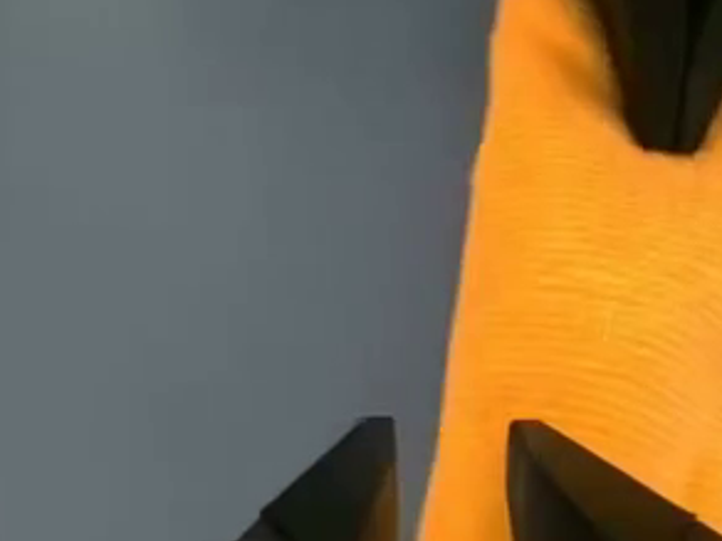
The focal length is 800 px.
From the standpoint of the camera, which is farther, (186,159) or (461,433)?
(186,159)

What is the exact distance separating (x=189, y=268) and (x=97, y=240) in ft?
0.087

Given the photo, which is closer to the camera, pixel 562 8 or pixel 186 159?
pixel 562 8

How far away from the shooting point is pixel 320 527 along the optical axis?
7.1 cm

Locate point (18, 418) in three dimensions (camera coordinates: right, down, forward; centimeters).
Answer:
(-8.1, 3.5, 18.8)

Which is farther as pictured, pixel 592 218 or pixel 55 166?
pixel 55 166

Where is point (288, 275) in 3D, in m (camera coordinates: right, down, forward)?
(-0.016, 0.001, 0.179)

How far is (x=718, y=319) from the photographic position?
12.7cm

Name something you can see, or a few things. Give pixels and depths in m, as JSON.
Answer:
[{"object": "bare table", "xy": [194, 314], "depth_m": 0.183}, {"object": "cloth", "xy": [658, 339], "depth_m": 0.123}]

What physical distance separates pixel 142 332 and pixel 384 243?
0.060 m

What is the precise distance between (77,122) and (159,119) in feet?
0.076

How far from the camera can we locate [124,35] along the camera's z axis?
208 millimetres

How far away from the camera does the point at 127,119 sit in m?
0.201

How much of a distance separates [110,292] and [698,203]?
0.130 meters

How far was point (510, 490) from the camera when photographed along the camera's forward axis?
0.103 metres

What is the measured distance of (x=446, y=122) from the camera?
0.582 ft

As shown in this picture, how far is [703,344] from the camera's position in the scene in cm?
12.6

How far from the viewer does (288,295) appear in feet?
0.583
